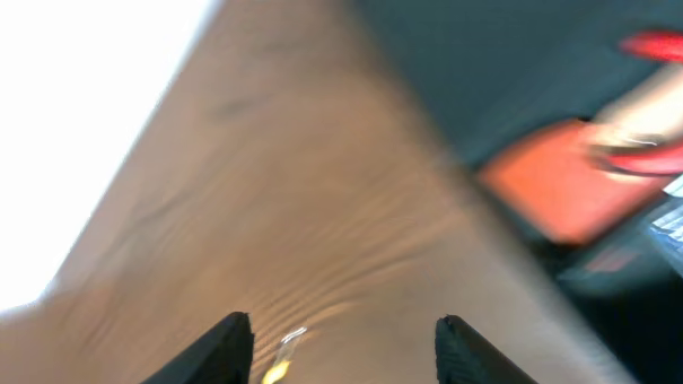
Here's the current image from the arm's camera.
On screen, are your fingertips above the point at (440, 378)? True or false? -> true
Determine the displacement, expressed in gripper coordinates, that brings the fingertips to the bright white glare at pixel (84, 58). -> left by 27.3 centimetres / up by 4.2 centimetres / forward by 33.4 centimetres
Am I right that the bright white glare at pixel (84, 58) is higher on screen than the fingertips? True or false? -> true
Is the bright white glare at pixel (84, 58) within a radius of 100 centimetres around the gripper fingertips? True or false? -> true
